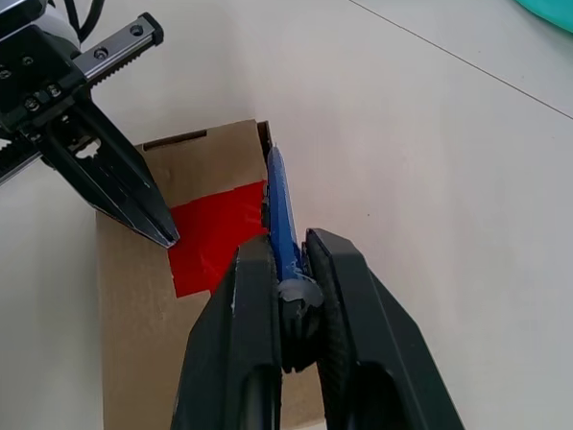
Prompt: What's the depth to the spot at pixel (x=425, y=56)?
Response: 289mm

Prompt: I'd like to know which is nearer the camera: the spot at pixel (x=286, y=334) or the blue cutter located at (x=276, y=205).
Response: The spot at pixel (x=286, y=334)

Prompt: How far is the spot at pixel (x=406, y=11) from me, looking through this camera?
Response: 307mm

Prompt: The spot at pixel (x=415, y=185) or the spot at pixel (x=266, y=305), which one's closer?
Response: The spot at pixel (x=266, y=305)

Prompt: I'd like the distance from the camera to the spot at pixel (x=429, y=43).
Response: 294mm

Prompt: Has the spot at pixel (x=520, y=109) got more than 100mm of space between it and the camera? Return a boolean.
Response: True

